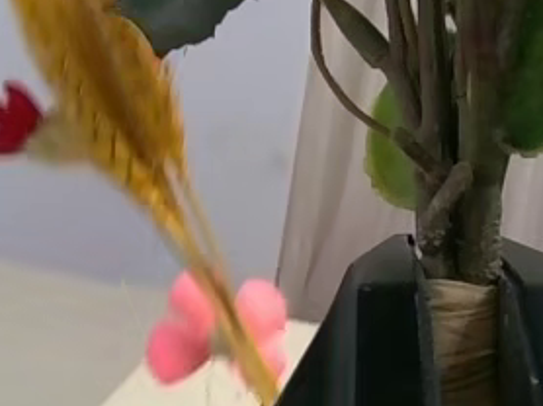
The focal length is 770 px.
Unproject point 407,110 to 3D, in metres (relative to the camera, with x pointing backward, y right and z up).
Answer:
(-0.091, 0.016, 0.011)

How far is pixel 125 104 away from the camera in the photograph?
0.227m

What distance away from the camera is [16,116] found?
236mm

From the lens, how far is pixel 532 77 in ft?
0.273

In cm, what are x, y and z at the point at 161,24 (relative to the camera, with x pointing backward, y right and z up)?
(-10.6, -1.5, 2.4)

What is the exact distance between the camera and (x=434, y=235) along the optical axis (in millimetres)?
88

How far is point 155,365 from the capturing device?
259mm

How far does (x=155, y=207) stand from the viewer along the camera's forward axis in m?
0.235

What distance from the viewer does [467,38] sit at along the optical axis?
83 mm

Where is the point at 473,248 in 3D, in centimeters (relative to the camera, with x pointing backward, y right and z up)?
(-8.7, 2.3, -0.5)

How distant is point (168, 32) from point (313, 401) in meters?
0.058

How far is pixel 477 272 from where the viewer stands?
87mm

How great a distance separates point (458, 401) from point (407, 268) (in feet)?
0.052

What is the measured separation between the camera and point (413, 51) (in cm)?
9.0
